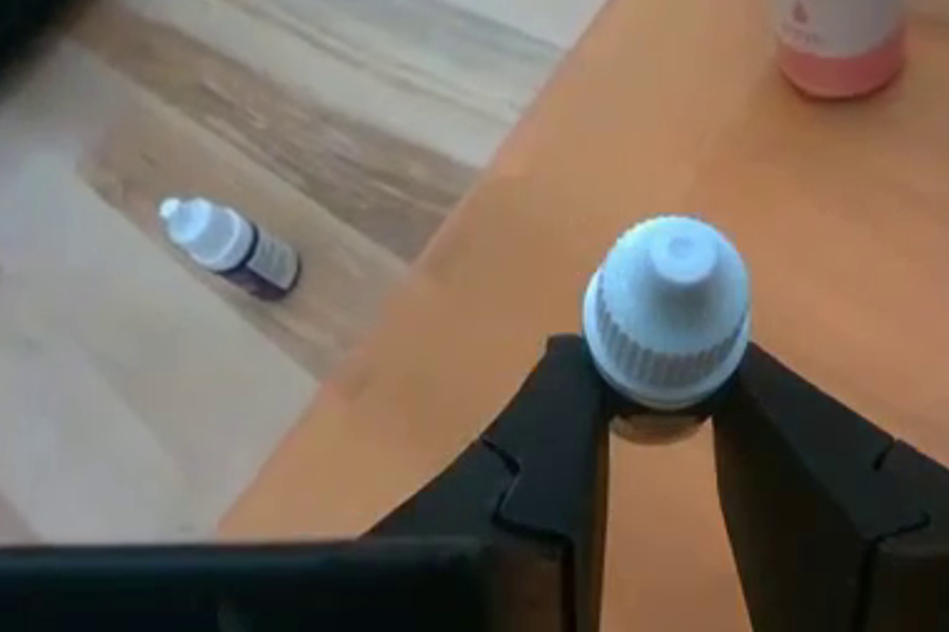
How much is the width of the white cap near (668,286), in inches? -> 0.7 in.
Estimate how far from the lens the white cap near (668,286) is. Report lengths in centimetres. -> 7.9 cm.
